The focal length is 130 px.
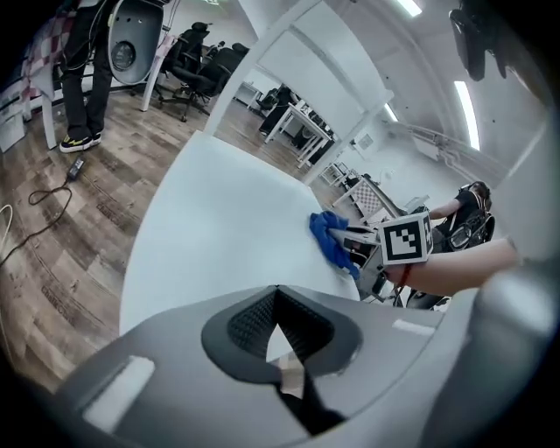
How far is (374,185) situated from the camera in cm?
157.1

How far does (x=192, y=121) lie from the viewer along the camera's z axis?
1.095 metres

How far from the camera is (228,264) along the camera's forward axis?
0.443 ft

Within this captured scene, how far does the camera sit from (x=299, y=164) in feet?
7.651

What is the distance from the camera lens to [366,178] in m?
1.785

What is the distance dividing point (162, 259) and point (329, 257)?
27.6cm

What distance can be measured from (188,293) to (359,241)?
250mm

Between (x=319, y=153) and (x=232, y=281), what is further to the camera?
(x=319, y=153)

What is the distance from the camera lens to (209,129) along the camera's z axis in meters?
0.247

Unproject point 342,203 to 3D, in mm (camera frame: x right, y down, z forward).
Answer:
(1583, -430, 2945)

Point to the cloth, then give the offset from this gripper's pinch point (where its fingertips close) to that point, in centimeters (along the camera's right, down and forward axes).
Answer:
[331,241], offset (10.7, -1.2, 15.3)

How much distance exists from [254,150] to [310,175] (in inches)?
55.56

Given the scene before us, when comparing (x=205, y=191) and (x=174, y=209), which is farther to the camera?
(x=205, y=191)

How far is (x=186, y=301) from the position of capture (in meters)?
0.089

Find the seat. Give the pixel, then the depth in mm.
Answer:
(218, 227), 152 mm

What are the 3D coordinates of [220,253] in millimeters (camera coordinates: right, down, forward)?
(-61, 35, 136)

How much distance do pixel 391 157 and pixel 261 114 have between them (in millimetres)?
4717

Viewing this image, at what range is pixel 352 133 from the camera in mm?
329

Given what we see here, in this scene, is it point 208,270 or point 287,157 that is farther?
point 287,157
